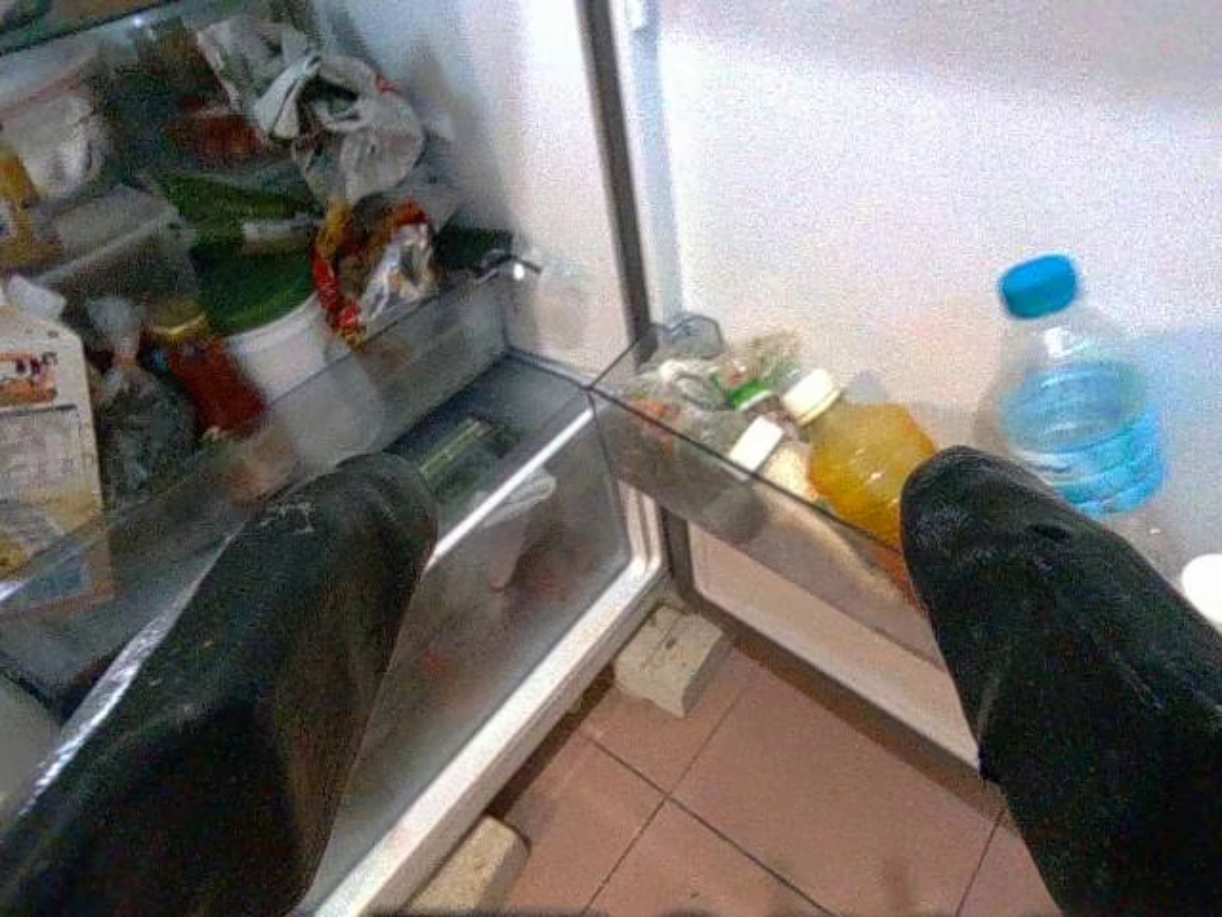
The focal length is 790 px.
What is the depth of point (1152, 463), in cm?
35.9
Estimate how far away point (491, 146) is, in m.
0.636
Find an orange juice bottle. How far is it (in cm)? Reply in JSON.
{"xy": [867, 447], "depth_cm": 42.1}
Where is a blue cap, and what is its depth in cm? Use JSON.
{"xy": [1037, 287], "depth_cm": 33.6}
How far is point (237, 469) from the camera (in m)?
0.610
